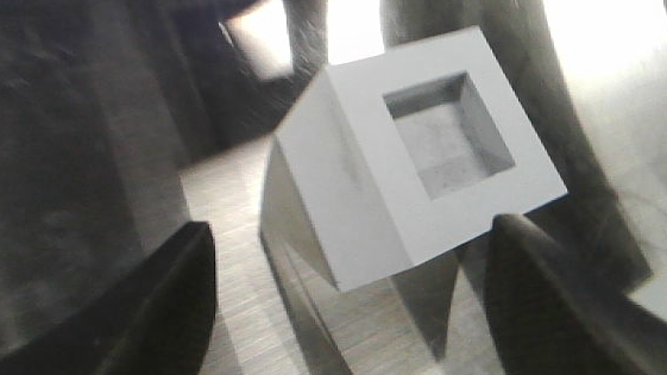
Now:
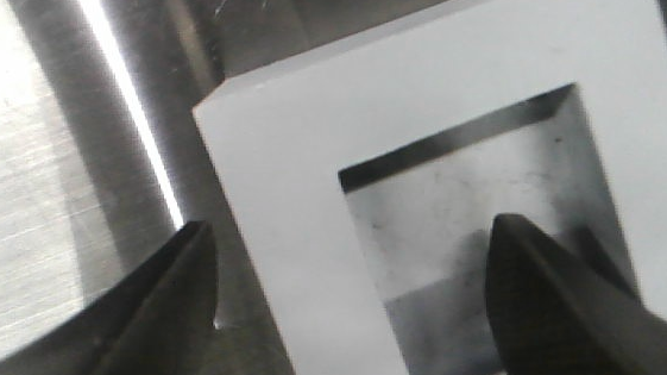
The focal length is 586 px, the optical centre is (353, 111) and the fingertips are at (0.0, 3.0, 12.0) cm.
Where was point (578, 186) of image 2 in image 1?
[475, 128]
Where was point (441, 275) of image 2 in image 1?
[427, 166]
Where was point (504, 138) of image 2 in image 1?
[440, 108]
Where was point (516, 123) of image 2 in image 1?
[443, 101]
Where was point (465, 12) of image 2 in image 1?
[417, 43]
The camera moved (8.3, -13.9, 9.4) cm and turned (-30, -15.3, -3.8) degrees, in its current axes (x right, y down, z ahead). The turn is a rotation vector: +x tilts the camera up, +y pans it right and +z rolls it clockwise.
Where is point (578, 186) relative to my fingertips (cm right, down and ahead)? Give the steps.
Same point in image 1: (475, 128)
Lens distortion: small
Without the rotation = (475, 128) rotated by (30, 15.3, 3.8) degrees = (698, -207)
Shift in y = -207 - 186 = -393 px
Pixels from centre = -207 - 111 = -318 px
Depth = (focal length * move down - pixels from centre * move ahead) / shift = (586 * (-13.9) - (-318) * 9.4) / (-393) = (-8145.4 - (-2989.2)) / (-393) = -5156.2 / (-393) = 13.1 cm
Right of the camera = (x - centre x) * depth / focal length = (578 - 353) * 13.1 / 586 = 5.0 cm
Down from the camera = (y - centre y) * depth / focal length = (186 - 111) * 13.1 / 586 = 1.7 cm
Offset = (right, down, depth) - fingertips = (5.0, 1.7, 13.1) - (0.0, 3.0, 12.0) = (5.0, -1.3, 1.1) cm
Between the fingers? maybe
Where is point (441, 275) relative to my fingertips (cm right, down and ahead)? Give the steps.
Same point in image 1: (427, 166)
Lens distortion: small
Without the rotation = (427, 166) rotated by (30, 15.3, 3.8) degrees = (622, -156)
Shift in y = -156 - 275 = -431 px
Pixels from centre = -156 - 111 = -267 px
Depth = (focal length * move down - pixels from centre * move ahead) / shift = (586 * (-13.9) - (-267) * 9.4) / (-431) = (-8145.4 - (-2509.8)) / (-431) = -5635.6 / (-431) = 13.1 cm
Right of the camera = (x - centre x) * depth / focal length = (441 - 353) * 13.1 / 586 = 2.0 cm
Down from the camera = (y - centre y) * depth / focal length = (275 - 111) * 13.1 / 586 = 3.7 cm
Offset = (right, down, depth) - fingertips = (2.0, 3.7, 13.1) - (0.0, 3.0, 12.0) = (2.0, 0.7, 1.1) cm
Between the fingers? maybe
